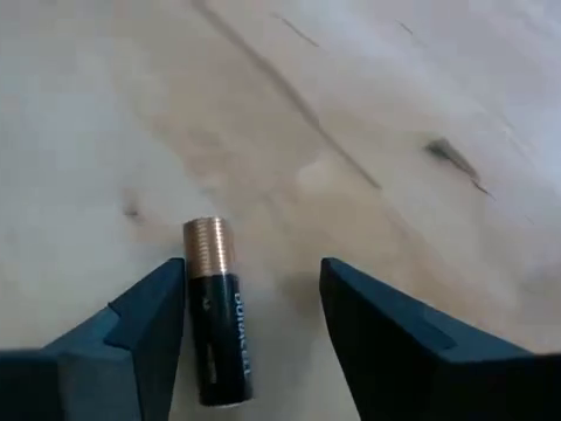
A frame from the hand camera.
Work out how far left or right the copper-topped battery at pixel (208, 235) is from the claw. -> Best guess: 16 millimeters left.
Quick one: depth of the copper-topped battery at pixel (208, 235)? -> That's 111 millimeters.
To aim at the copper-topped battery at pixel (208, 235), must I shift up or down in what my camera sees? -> Up, as the camera sees it.
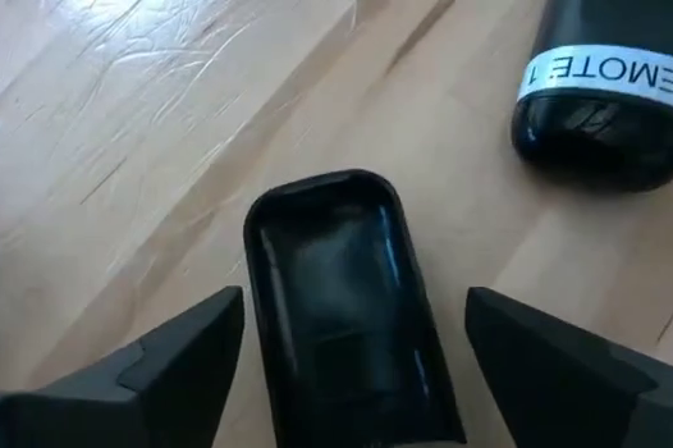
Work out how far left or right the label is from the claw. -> Best guess: 67 millimeters right.
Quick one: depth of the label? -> That's 95 millimeters.
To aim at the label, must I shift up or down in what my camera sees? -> Up, as the camera sees it.
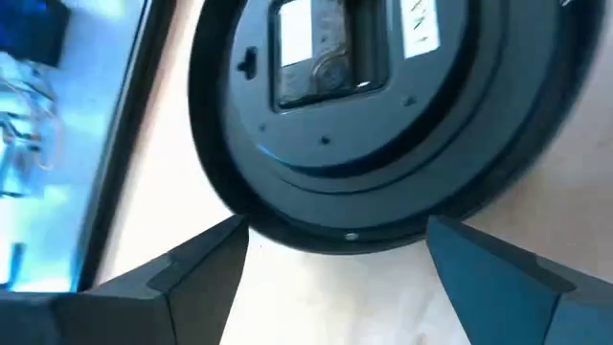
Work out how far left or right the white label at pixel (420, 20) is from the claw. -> Best guess: 34 millimeters right.
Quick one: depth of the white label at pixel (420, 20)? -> That's 124 millimeters.
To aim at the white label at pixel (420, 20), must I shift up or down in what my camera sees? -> Up, as the camera sees it.
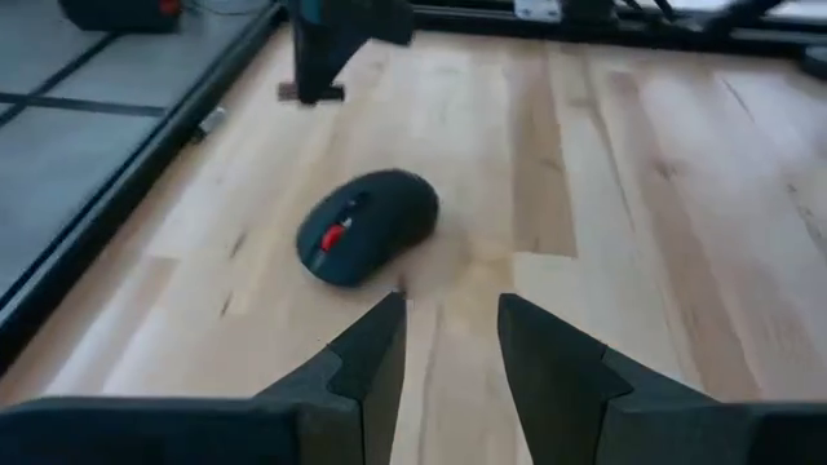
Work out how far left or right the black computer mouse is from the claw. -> Best guess: 38 millimeters left.
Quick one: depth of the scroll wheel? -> That's 254 millimeters.
